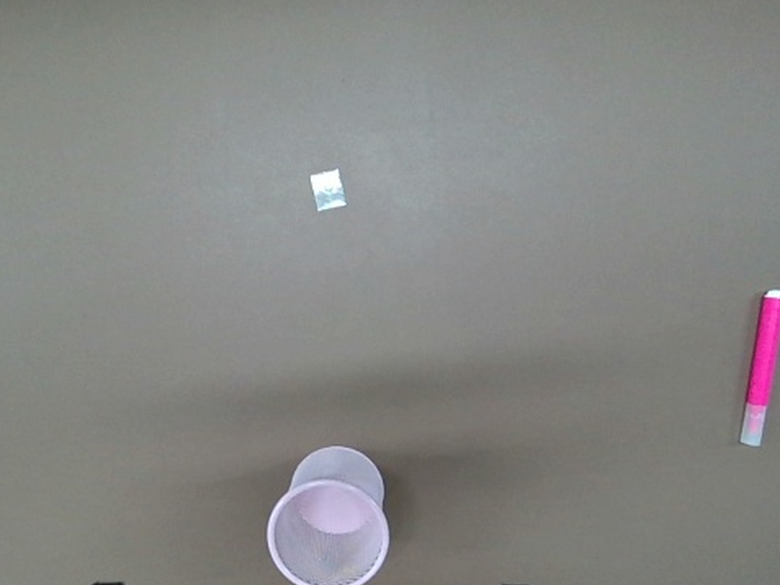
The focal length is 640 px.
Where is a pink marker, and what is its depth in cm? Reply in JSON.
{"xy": [772, 304], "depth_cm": 51.4}
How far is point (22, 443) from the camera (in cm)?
56.6
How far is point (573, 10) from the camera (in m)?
0.490
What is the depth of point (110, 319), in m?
0.544
